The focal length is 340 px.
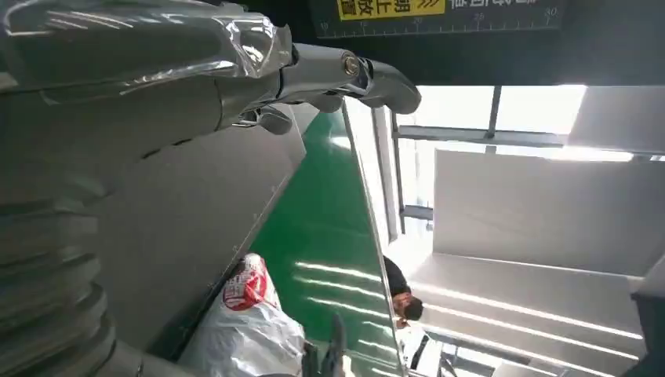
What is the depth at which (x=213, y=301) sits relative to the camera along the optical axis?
390 mm
